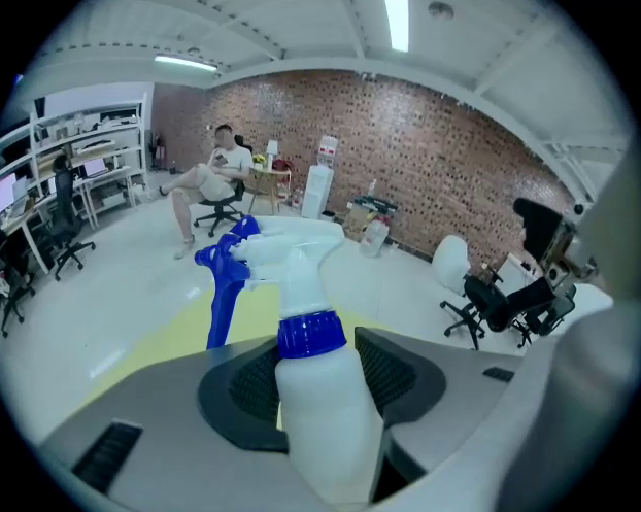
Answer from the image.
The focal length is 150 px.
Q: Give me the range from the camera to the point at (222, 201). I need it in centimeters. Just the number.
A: 142.6
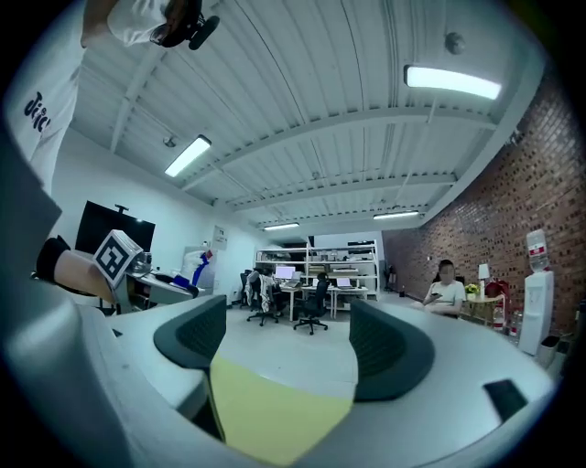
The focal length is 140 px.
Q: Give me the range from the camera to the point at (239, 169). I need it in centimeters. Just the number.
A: 240.3
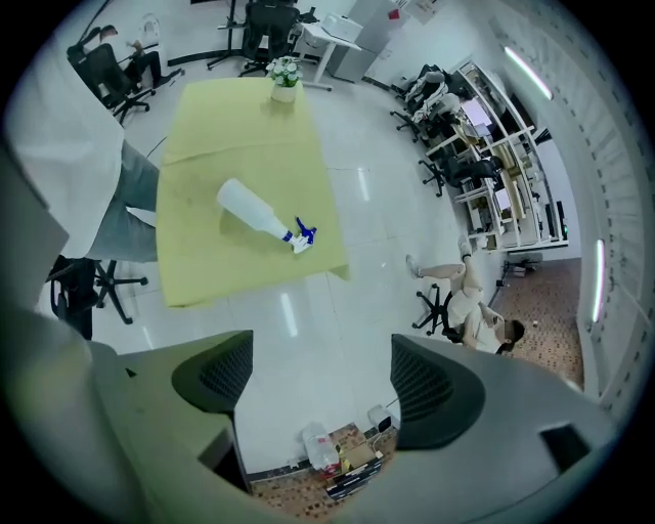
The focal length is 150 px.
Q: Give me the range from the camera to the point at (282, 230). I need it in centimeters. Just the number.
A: 42.3
